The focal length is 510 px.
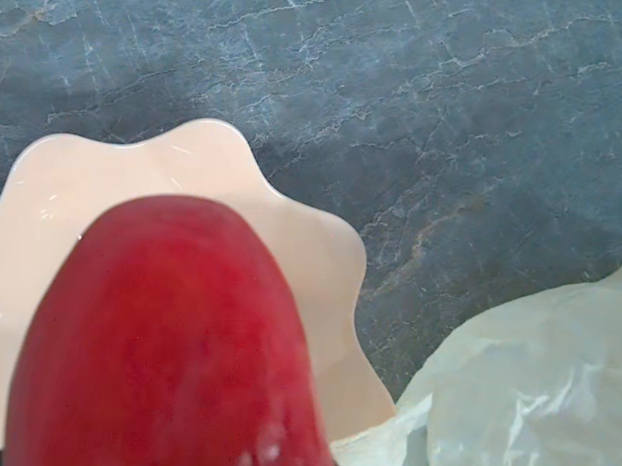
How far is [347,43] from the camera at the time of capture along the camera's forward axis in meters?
0.396

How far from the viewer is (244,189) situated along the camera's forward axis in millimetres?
293

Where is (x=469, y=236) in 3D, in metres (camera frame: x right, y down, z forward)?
(0.108, 0.000, 0.429)

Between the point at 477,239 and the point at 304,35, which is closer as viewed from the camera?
the point at 304,35

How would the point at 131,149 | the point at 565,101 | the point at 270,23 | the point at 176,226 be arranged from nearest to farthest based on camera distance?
the point at 176,226, the point at 131,149, the point at 270,23, the point at 565,101

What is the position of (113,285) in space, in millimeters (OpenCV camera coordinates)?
(-29, 7, 70)

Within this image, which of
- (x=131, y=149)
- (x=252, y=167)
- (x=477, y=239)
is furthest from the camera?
(x=477, y=239)

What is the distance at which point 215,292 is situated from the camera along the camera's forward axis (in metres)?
0.074

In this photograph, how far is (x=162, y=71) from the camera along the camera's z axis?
0.325m

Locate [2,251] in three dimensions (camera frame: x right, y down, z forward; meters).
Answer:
(-0.157, 0.010, 0.229)

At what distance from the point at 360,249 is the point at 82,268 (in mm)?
236

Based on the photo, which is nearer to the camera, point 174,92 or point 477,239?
point 174,92

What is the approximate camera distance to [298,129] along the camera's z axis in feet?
1.215

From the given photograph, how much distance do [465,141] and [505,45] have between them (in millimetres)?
91

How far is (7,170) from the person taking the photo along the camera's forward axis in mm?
270

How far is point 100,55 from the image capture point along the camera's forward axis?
0.305m

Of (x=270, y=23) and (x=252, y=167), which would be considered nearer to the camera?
(x=252, y=167)

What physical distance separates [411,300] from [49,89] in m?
0.285

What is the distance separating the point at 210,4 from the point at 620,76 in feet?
1.204

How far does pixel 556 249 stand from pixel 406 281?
0.136 metres

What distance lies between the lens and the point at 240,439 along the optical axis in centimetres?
6.9

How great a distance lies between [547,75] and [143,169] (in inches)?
14.27

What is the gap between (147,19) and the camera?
1.058 ft
